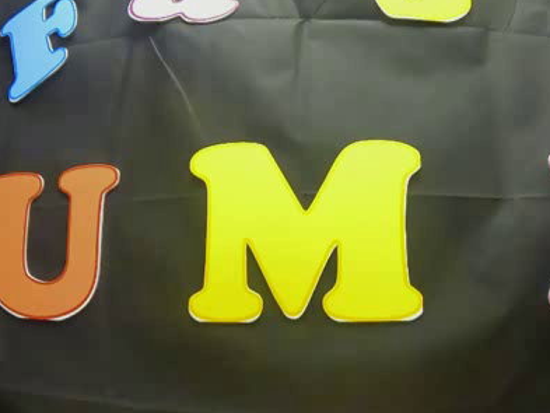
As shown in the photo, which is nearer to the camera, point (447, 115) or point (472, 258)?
point (472, 258)

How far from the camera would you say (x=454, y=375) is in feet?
1.968

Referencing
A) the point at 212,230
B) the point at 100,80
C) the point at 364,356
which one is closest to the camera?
the point at 364,356

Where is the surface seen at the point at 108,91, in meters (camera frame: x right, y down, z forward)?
(-0.330, -0.262, 0.814)

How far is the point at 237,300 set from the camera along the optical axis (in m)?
0.677

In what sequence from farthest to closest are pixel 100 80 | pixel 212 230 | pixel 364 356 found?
pixel 100 80
pixel 212 230
pixel 364 356

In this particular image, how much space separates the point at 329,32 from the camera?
2.697ft

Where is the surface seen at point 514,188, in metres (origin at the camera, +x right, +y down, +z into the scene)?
(0.390, -0.047, 0.668)

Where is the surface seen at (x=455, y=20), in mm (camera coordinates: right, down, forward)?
(348, -461, 816)

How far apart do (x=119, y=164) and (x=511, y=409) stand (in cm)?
82.2

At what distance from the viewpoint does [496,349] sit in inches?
23.62

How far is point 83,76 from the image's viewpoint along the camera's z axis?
0.838 meters

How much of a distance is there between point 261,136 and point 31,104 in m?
0.526

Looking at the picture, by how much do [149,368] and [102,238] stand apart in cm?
26.2

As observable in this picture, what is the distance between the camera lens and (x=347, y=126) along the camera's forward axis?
745mm

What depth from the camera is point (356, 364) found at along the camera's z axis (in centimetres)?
62.2

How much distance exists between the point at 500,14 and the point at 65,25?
3.194 ft

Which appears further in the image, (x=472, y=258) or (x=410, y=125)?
(x=410, y=125)

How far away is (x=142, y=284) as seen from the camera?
2.346ft

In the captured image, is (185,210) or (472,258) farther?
(185,210)

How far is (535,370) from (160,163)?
0.746 meters

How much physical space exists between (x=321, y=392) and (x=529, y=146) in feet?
1.943

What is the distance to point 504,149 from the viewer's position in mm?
695
